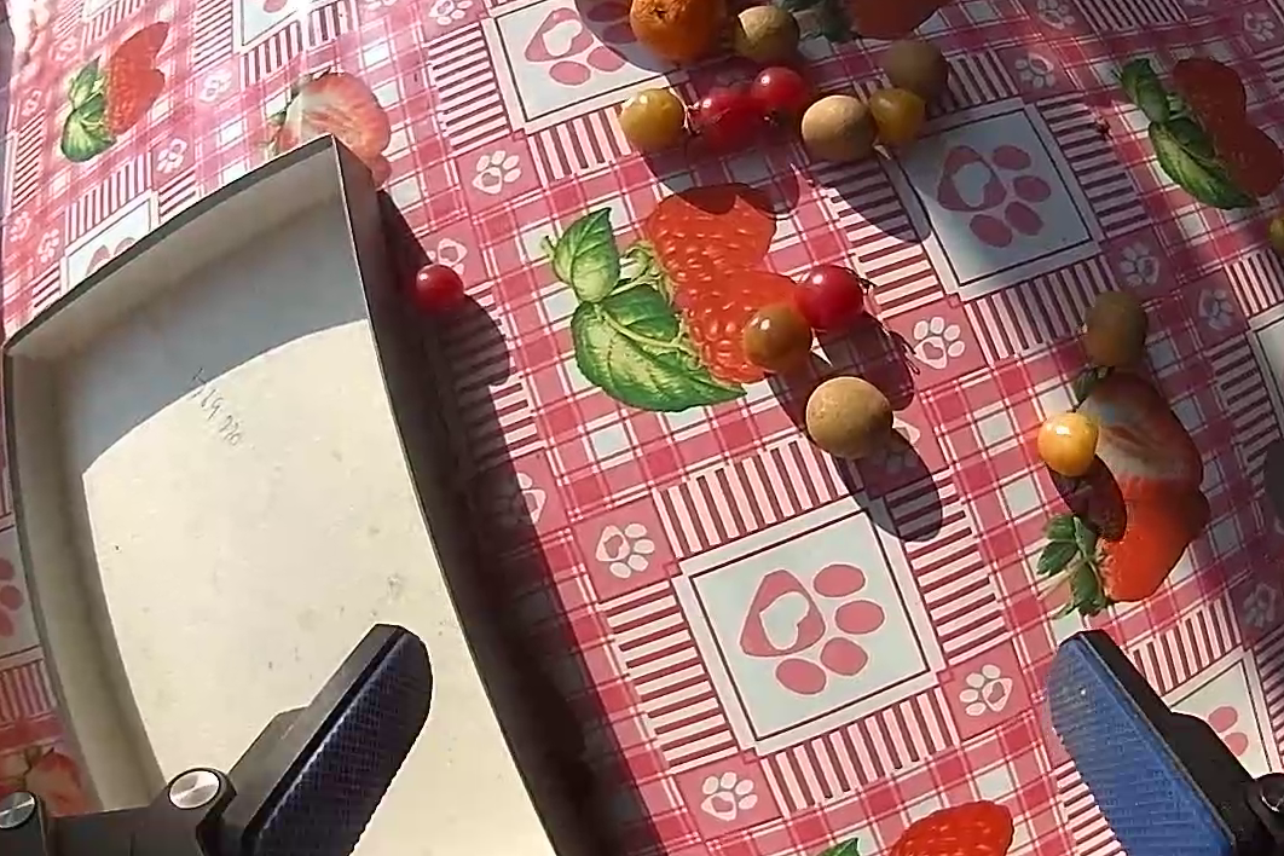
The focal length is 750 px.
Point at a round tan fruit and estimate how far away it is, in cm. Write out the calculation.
Location: (851, 417)
Endpoints: (805, 417), (891, 417)
Span in the image = 891 − 805 = 86 px
Actual span ≈ 2.7 cm
Depth = focal length × actual span ÷ span in the image = 750 × 2.7 ÷ 86 = 23.5 cm
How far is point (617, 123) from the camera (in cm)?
26.3
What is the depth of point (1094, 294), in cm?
25.7
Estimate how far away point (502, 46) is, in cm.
26.8
